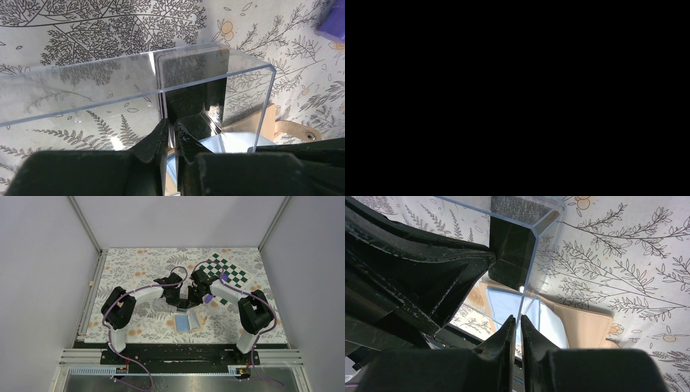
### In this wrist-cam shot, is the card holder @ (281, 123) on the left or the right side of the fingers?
right

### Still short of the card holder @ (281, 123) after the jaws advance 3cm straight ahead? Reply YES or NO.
YES

